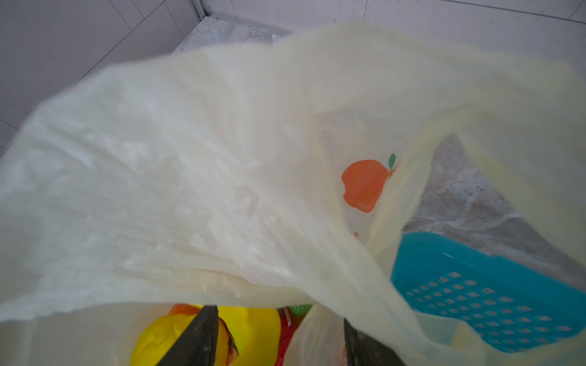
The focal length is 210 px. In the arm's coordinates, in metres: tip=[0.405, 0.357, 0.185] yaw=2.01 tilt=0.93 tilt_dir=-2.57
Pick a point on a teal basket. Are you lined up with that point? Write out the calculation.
Teal basket: at (522, 309)
Spot straight below the gripper: (305, 303)
Offset right in the image ≈ 0.151 m
Offset up in the image ≈ -0.001 m
Image right, in the arm's axes = (cos(yaw), sin(yaw)) = (cos(2.01), sin(2.01)) = (-0.425, 0.905)
Image up, in the arm's axes = (-sin(yaw), cos(yaw)) = (-0.905, -0.425)
Move = offset right * image right + offset up * image up = 0.151 * (-0.425, 0.905) + (-0.001) * (-0.905, -0.425) = (-0.063, 0.137) m
Goal = tip + move = (0.405, 0.357) + (-0.063, 0.137) = (0.342, 0.494) m
Length of the move = sqrt((-0.063)^2 + 0.137^2) = 0.151 m
Lined up (within 0.02 m)? 0.151 >= 0.02, so no
